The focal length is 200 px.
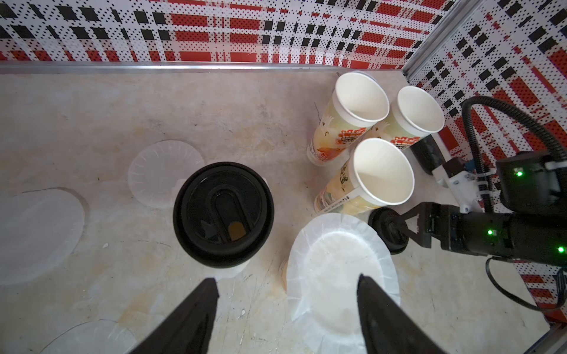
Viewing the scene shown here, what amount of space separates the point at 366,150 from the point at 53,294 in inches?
17.74

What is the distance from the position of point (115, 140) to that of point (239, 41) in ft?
1.11

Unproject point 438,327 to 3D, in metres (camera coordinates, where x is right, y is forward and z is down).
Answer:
(0.281, 0.369, 0.266)

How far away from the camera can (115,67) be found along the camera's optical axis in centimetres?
40.5

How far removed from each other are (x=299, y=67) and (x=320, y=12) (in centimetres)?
12.2

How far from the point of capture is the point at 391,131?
0.34 meters

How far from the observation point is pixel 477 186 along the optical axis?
0.31 m

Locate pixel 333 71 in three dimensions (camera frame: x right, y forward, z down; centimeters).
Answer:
(13.6, 57.8, -27.9)

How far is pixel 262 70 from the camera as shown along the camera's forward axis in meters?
0.50

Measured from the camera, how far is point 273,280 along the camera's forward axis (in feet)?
1.08

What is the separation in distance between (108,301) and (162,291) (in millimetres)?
65

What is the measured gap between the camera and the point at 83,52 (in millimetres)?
406

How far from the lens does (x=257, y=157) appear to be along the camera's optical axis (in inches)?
16.01

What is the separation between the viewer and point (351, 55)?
607 millimetres

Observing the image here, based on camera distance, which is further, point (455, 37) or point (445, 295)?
point (455, 37)

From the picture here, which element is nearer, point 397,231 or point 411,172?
point 411,172

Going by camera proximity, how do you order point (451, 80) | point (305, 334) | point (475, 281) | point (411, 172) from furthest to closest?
point (451, 80)
point (475, 281)
point (411, 172)
point (305, 334)
